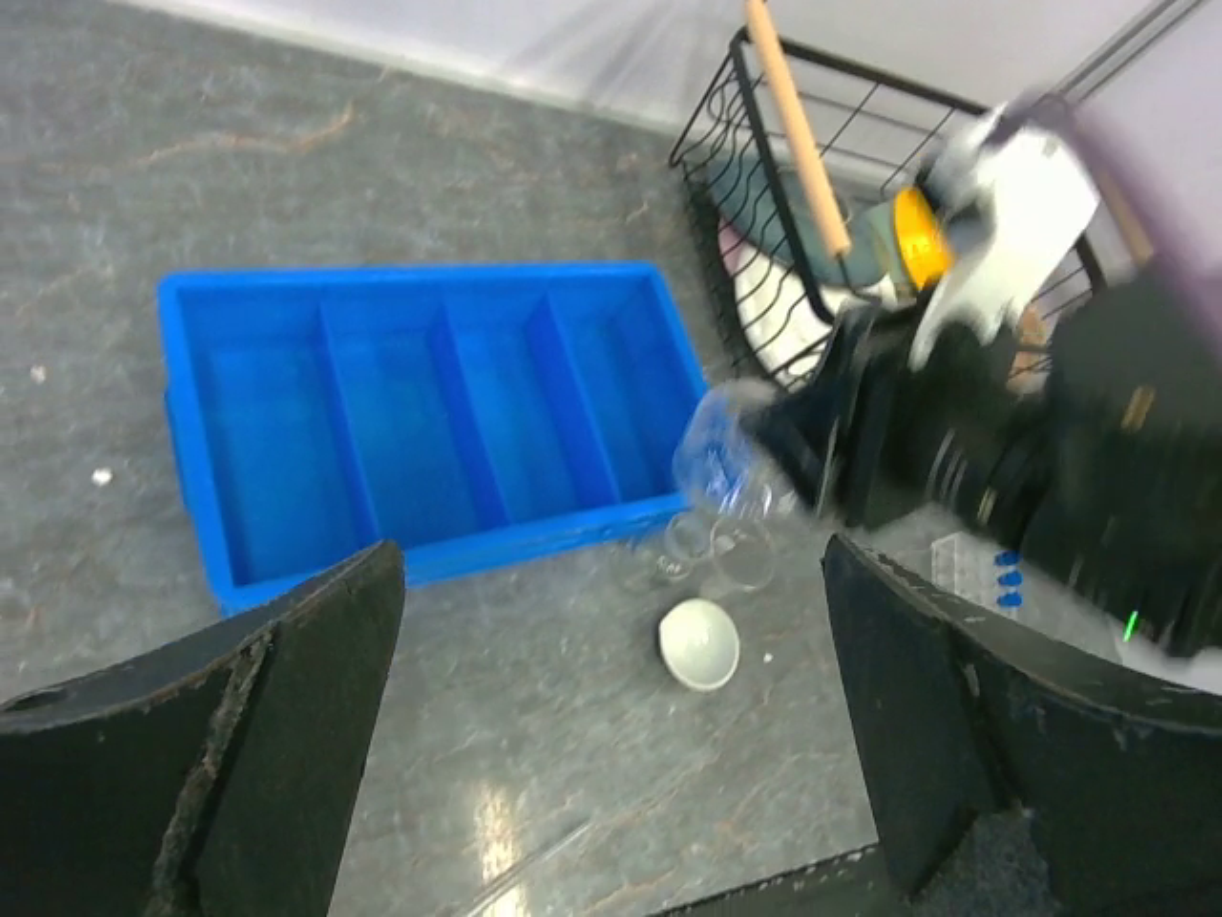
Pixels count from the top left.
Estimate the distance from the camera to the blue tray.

19.2 inches

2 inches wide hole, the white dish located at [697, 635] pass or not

No

